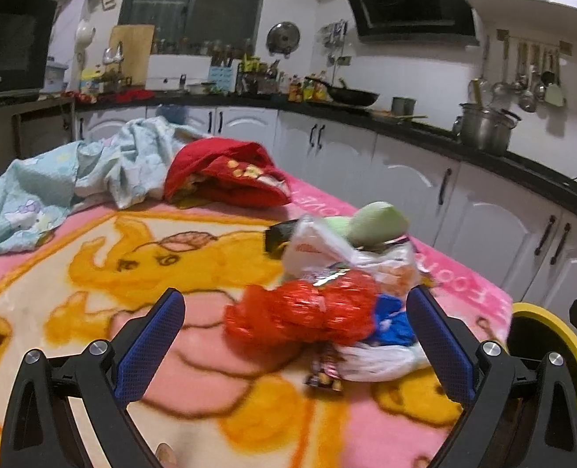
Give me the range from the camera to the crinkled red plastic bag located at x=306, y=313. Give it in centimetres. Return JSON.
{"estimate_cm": 19.7}

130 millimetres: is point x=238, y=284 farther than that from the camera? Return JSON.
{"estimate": true}

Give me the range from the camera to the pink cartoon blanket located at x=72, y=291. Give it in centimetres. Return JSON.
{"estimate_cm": 22.9}

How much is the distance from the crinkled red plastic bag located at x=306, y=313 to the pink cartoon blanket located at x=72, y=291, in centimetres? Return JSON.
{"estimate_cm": 25.7}

